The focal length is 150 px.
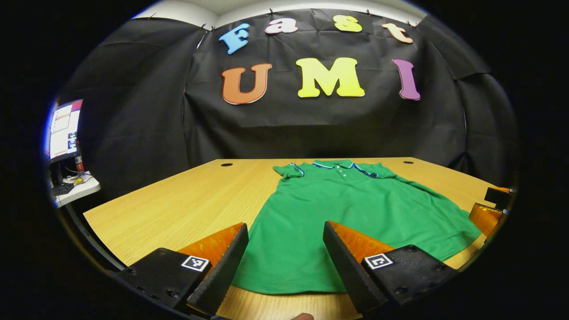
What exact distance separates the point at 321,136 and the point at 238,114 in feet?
1.45

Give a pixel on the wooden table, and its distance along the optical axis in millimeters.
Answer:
[185, 206], 230 millimeters

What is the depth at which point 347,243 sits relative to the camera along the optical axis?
3.46 inches

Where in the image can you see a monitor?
(63,129)

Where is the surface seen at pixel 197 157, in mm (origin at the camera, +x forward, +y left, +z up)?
(746, 515, 22)

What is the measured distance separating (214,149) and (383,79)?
1.06m

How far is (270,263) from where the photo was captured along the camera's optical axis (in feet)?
0.39

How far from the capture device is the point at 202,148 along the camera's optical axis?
2.424 ft

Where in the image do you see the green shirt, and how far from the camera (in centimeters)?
(351,214), 19.7 centimeters

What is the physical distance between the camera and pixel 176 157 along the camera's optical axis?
65.5 centimetres

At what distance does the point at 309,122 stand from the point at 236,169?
0.41 metres

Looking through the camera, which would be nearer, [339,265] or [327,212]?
[339,265]

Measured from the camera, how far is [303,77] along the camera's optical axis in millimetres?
618

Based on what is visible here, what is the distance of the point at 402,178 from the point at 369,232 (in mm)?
263

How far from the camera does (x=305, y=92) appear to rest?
0.63m

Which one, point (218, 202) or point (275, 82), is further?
point (275, 82)

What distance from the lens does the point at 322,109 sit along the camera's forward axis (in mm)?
634

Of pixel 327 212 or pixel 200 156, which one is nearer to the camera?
pixel 327 212

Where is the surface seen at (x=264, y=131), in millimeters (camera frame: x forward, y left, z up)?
(694, 97, 163)

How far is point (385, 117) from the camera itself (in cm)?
58.3
